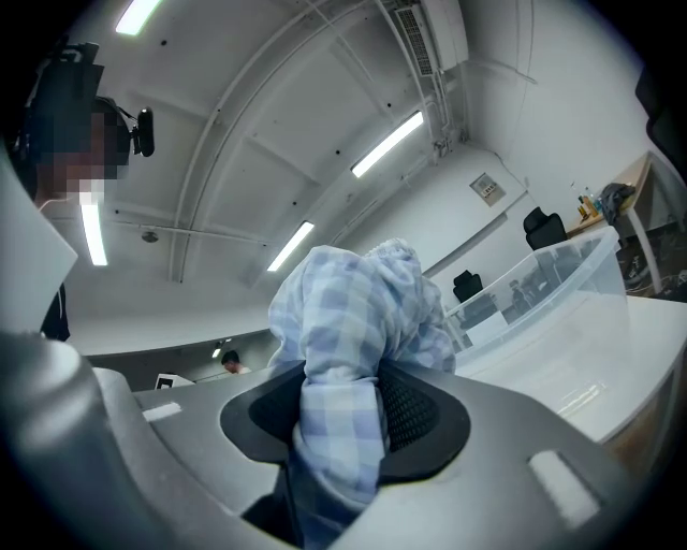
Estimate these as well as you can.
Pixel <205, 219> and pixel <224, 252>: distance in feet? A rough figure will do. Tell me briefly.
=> Somewhere around 3 feet.
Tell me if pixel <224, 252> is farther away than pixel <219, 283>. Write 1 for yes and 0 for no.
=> 0
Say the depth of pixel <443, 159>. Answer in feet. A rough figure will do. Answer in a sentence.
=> It's about 8 feet away.
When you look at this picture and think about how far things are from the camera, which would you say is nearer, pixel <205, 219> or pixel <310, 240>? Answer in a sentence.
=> The nearer one is pixel <205, 219>.
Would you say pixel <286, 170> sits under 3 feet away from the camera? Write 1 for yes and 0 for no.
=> 0
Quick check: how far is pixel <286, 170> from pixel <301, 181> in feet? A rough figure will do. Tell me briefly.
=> ~1 foot
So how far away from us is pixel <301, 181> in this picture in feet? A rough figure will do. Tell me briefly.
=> 7 feet, roughly.
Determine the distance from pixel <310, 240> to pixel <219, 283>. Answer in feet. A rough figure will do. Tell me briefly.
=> 7 feet or so.
